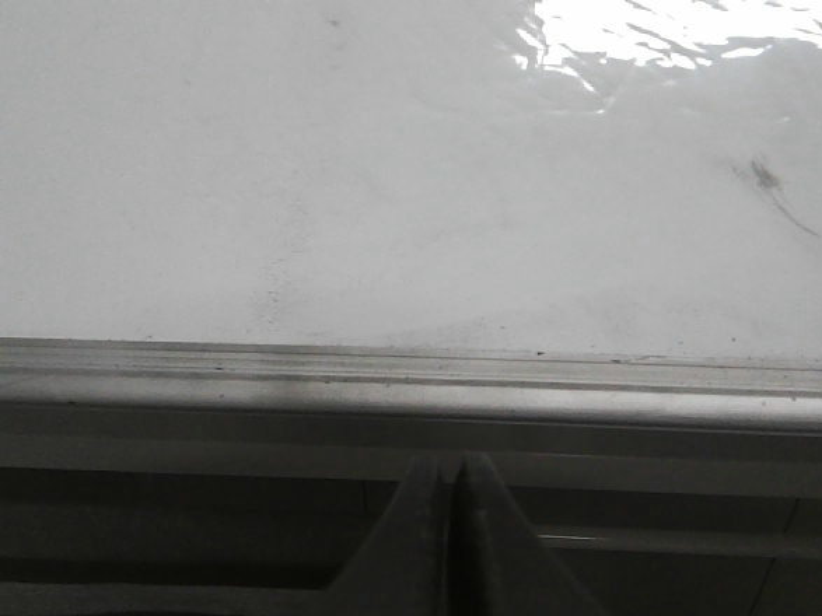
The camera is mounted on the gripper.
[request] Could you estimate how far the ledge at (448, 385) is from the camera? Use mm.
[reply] From the lens, the ledge at (448, 385) is about 210 mm away.
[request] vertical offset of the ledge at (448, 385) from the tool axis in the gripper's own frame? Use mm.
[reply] The gripper's vertical error to the ledge at (448, 385), expressed in its own frame, is 24 mm down.
